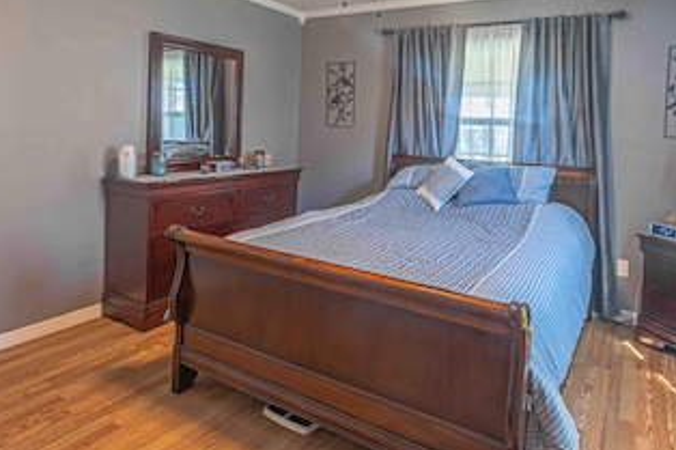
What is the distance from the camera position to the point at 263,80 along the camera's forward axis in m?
4.35

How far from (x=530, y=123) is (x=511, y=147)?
239mm

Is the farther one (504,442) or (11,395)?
(11,395)

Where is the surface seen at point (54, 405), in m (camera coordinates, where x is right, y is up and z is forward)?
(-1.26, -0.77, 2.48)

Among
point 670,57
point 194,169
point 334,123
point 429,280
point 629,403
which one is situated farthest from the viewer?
point 334,123

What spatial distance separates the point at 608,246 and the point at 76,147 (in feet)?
11.9

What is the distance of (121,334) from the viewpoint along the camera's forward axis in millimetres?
3210

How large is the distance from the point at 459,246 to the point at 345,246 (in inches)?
23.2

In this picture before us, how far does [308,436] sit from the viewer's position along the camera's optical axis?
2.27 m

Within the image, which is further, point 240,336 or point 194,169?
point 194,169

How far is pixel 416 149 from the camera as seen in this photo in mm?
3989

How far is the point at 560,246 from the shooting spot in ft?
8.54

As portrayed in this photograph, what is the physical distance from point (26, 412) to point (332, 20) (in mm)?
3653

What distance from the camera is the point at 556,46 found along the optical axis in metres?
3.23

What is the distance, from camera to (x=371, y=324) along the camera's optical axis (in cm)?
188

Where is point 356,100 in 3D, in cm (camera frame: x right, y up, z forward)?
(19, 120, 436)

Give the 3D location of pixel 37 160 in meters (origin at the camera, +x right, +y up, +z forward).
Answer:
(-1.76, 0.42, 2.96)

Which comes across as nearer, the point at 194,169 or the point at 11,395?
the point at 11,395

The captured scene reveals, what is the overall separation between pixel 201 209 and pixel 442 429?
227 centimetres

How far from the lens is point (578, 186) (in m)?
3.37

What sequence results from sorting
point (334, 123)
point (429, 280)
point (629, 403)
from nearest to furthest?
point (429, 280)
point (629, 403)
point (334, 123)

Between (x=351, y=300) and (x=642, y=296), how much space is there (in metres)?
2.20

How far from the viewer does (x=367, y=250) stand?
2.39 meters
